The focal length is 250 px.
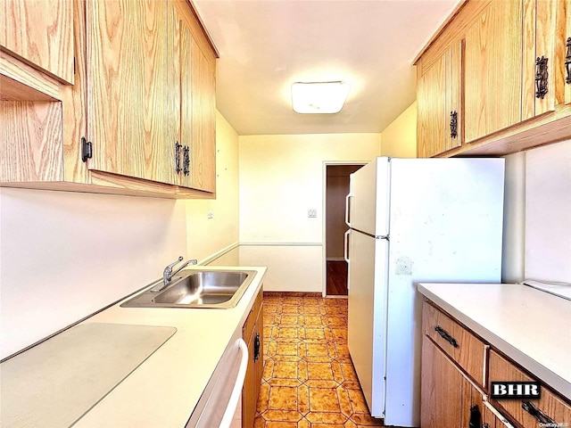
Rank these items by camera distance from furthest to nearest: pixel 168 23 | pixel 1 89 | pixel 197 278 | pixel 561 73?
1. pixel 197 278
2. pixel 168 23
3. pixel 561 73
4. pixel 1 89

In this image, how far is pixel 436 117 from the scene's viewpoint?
1.54 meters

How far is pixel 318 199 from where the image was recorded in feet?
11.8

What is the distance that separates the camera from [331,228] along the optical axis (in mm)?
6242

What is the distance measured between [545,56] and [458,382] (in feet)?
4.09

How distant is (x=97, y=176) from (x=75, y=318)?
63 cm

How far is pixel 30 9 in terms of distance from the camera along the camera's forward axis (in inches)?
20.4

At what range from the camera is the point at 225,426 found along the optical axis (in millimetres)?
554

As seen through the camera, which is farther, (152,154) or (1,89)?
(152,154)

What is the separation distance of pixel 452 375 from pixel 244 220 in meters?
2.96

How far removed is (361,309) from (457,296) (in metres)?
0.71

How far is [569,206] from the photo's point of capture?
117cm

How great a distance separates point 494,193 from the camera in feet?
4.47

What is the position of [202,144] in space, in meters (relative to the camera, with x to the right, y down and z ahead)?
(-0.49, -0.41, 1.48)

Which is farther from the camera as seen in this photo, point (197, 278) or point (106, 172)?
point (197, 278)

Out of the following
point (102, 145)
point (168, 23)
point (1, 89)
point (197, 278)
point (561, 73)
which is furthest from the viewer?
point (197, 278)

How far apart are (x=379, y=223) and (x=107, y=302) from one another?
1.40 m

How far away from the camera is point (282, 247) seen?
3641 mm

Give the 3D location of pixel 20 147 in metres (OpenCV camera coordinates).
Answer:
(-0.64, -0.16, 0.60)

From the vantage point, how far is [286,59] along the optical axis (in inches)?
68.0

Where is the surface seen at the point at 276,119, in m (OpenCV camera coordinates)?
(-0.11, -1.11, 2.96)

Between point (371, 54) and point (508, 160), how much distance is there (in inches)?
42.2

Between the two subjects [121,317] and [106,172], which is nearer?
[106,172]
